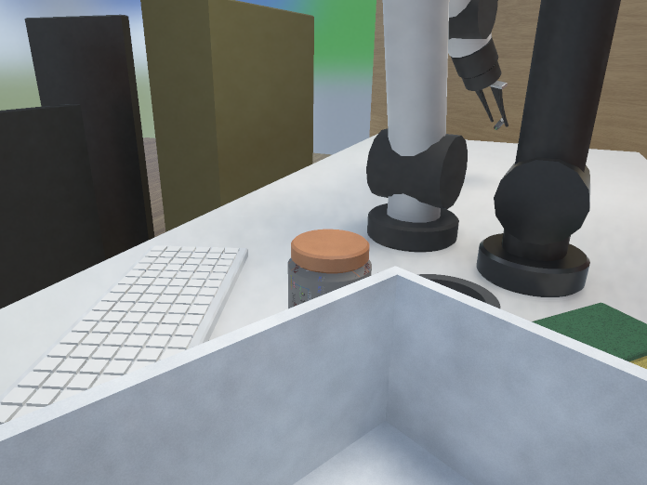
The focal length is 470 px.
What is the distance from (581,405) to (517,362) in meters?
0.034

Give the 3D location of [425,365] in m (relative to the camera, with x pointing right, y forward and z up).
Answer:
(0.064, 0.302, -0.078)

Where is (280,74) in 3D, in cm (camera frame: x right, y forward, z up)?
(-13.6, 145.7, 52.2)

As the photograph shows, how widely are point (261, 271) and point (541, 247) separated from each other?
32.6 cm

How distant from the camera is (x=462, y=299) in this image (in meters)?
0.272

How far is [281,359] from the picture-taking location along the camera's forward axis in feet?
0.824

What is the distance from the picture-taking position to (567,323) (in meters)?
0.412

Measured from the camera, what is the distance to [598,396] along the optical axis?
224 millimetres

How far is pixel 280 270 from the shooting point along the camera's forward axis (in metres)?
0.586

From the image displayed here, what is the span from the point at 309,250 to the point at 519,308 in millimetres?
265

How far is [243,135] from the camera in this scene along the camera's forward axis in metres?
1.316

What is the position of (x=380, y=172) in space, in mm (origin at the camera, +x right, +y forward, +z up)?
(78, 650, 97)

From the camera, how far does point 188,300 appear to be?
0.476 metres

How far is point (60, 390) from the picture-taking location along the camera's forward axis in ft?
1.143

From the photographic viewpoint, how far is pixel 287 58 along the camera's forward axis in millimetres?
1485

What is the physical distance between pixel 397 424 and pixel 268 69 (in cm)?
125.0
